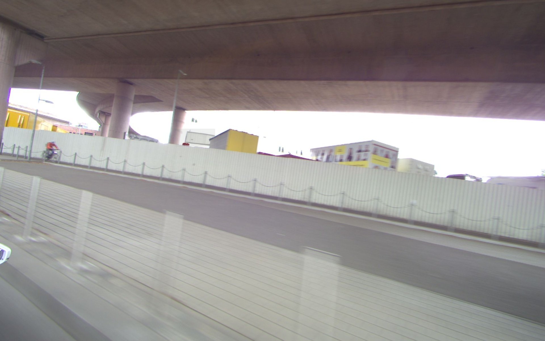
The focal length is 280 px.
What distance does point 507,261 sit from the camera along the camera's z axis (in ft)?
25.8

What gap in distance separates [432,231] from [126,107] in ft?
109

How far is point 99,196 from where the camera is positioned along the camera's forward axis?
9347 millimetres

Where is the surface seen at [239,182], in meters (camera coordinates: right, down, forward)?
(-2.32, 0.31, 18.93)

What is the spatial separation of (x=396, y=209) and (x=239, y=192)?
9.21 m

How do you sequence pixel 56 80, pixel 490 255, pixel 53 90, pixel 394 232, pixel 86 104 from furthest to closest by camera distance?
1. pixel 86 104
2. pixel 53 90
3. pixel 56 80
4. pixel 394 232
5. pixel 490 255

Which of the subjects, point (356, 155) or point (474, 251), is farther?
point (356, 155)

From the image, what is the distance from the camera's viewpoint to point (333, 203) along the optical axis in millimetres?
17024

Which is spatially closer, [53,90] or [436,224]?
[436,224]

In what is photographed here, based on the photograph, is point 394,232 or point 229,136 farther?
point 229,136

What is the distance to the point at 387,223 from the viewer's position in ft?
39.4

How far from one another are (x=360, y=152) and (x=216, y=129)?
60.0 meters

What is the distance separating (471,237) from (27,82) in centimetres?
5948

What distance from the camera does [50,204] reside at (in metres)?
7.35

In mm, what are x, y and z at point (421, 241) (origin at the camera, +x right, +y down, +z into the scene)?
(4733, 1967, 8992)

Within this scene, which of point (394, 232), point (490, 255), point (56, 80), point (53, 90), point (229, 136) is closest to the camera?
point (490, 255)

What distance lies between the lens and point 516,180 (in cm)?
1959

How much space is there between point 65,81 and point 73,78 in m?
4.33

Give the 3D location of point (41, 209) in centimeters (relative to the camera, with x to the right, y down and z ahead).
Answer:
(-556, 71, 670)

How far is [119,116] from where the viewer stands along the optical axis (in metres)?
32.2

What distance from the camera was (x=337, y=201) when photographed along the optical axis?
55.6ft

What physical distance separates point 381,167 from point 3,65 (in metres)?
28.6

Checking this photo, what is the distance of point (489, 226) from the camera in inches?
568
